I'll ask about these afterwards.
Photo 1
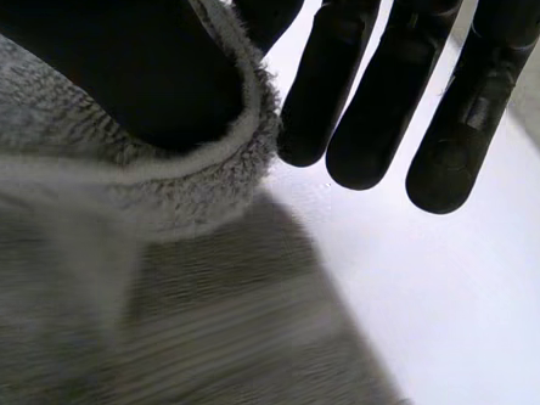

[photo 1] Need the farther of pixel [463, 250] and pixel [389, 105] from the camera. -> Pixel [463, 250].
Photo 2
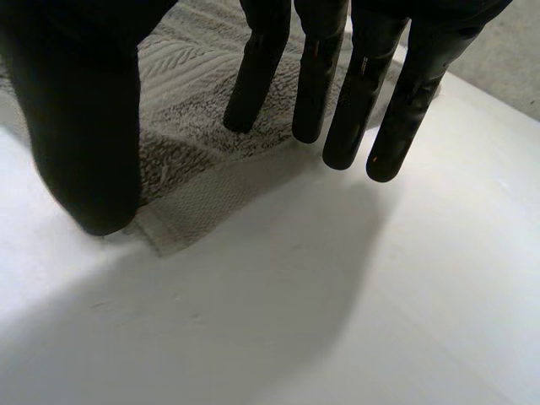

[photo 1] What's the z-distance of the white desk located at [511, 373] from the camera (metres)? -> 0.325 m.
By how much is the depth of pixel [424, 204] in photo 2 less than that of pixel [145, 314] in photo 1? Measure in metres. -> 0.035 m.
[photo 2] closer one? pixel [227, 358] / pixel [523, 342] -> Pixel [227, 358].
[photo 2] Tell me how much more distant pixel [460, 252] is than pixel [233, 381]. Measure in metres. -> 0.075 m.
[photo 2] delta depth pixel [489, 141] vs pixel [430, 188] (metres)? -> 0.115 m.
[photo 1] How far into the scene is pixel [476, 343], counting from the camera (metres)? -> 0.321 m.
